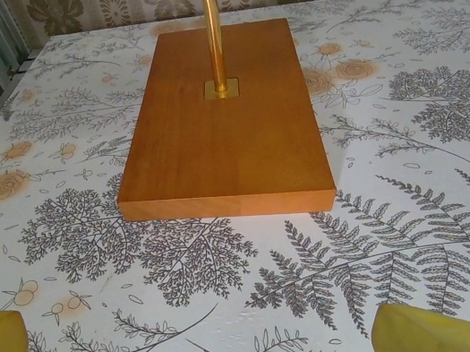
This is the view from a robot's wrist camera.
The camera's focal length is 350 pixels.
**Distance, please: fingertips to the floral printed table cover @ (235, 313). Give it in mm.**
approx. 76 mm

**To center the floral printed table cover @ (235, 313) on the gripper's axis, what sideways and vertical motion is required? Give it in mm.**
right 19 mm, down 50 mm

